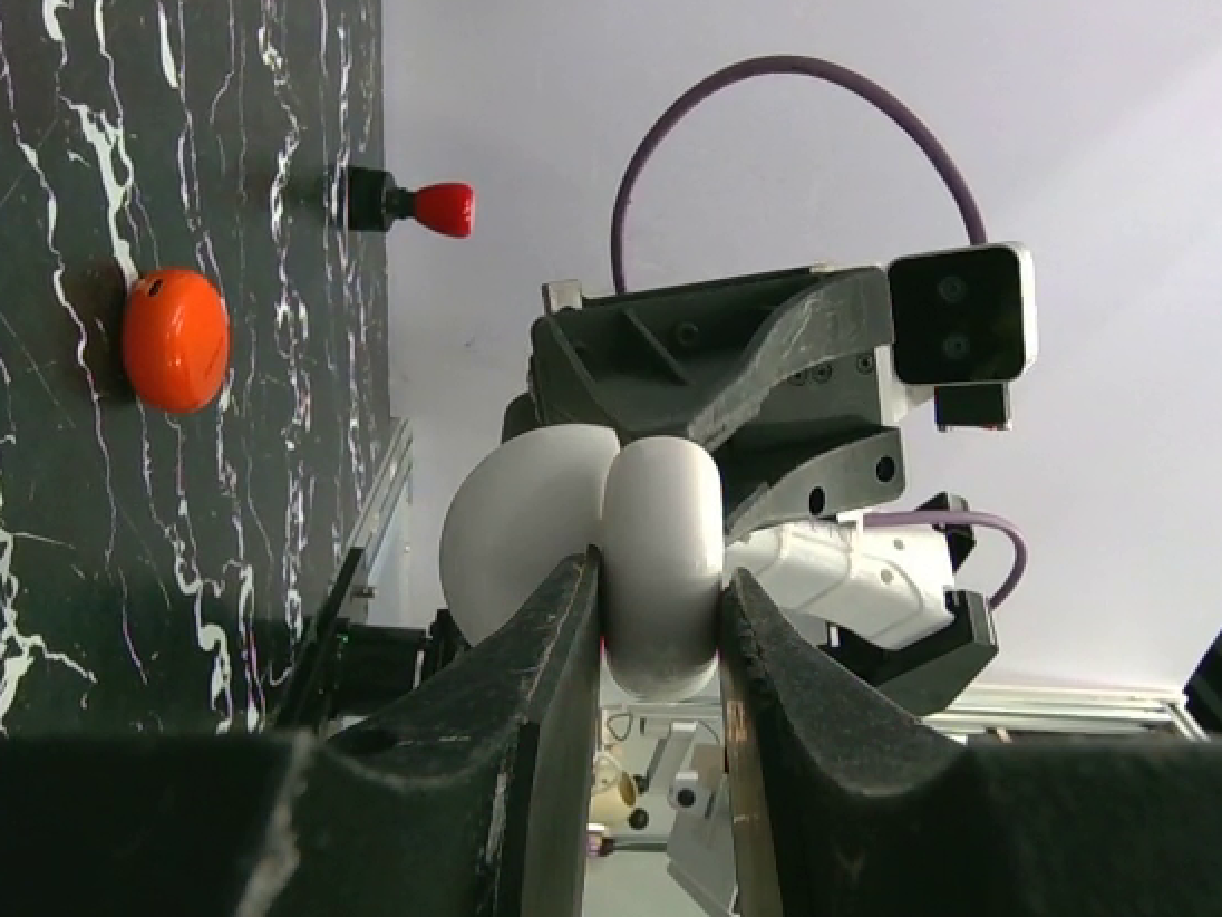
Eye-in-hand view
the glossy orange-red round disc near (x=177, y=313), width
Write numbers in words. Thirty-seven millimetres
